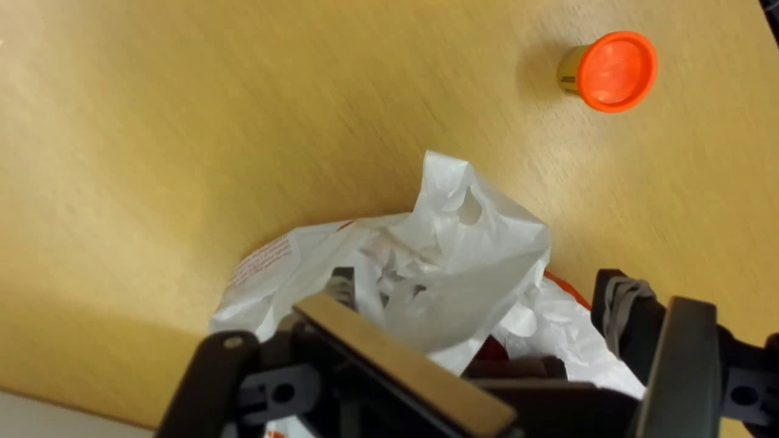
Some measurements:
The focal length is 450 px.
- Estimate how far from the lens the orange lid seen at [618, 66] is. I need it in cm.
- 29.6 centimetres.
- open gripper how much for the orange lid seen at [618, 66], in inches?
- 2.0 inches.
